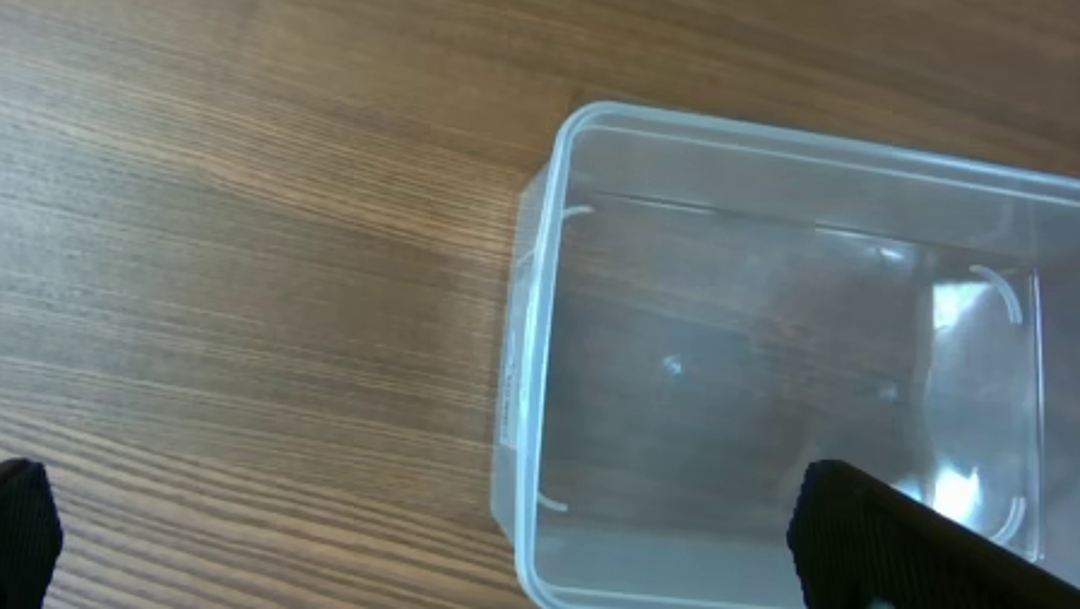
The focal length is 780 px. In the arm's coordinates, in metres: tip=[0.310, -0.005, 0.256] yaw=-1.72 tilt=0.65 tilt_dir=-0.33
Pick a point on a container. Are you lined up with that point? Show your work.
Container: at (802, 299)
Going straight down, the gripper lands at: (350, 400)
Offset right in the image: about 0.228 m
Offset up in the image: about 0.050 m
Image right, in the arm's axes = (cos(yaw), sin(yaw)) = (cos(-1.72), sin(-1.72)) = (-0.149, -0.989)
Image up, in the arm's axes = (-sin(yaw), cos(yaw)) = (0.989, -0.149)
Move = offset right * image right + offset up * image up = 0.228 * (-0.149, -0.989) + 0.050 * (0.989, -0.149) = (0.015, -0.233) m
Goal = tip + move = (0.310, -0.005) + (0.015, -0.233) = (0.325, -0.238) m
Length of the move = sqrt(0.015^2 + (-0.233)^2) = 0.233 m
Lined up (within 0.02 m)? 0.233 >= 0.02, so no
